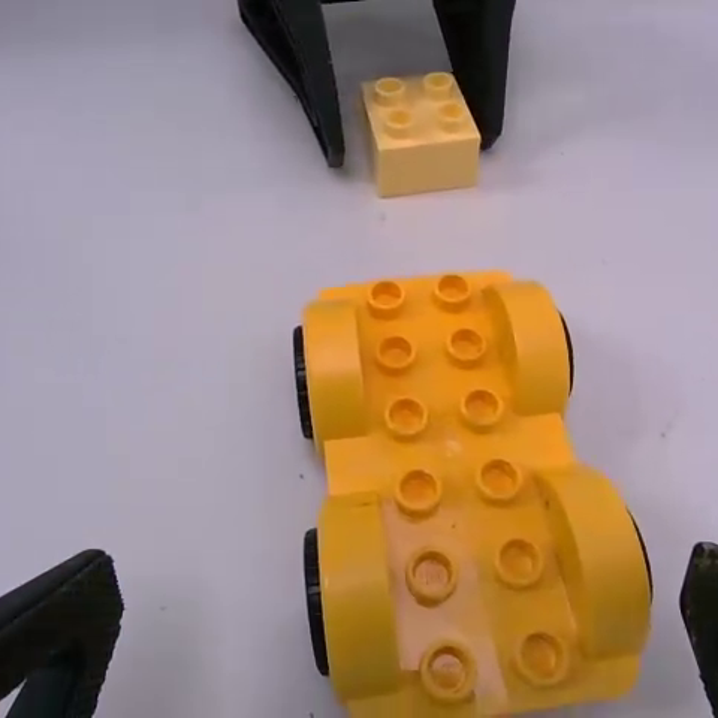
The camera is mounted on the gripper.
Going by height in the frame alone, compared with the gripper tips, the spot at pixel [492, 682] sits lower.
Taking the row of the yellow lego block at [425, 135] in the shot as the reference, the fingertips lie below it.
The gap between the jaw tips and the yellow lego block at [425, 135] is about 13.4 centimeters.
